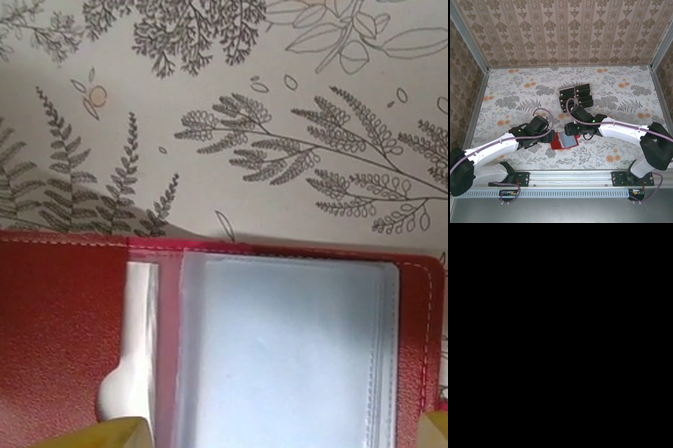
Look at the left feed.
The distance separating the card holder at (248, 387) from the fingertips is 7.9 cm.
